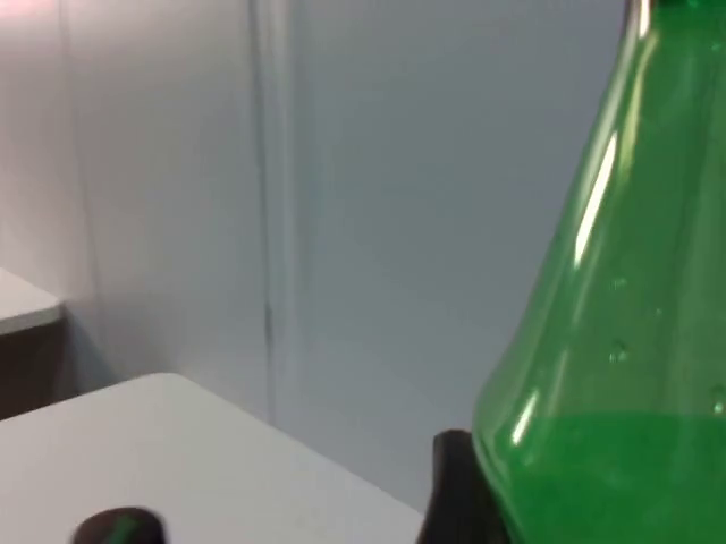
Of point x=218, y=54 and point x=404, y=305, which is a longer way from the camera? Point x=218, y=54.
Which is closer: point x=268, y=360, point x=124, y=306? Point x=268, y=360.
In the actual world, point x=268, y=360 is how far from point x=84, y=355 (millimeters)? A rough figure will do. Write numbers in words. Four hundred ninety-five millimetres.
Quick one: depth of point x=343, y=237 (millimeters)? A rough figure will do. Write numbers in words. Six hundred thirty millimetres.
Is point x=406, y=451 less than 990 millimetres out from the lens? Yes.
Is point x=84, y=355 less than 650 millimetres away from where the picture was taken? No.
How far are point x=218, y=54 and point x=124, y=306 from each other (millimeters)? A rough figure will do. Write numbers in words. Four hundred thirty millimetres.
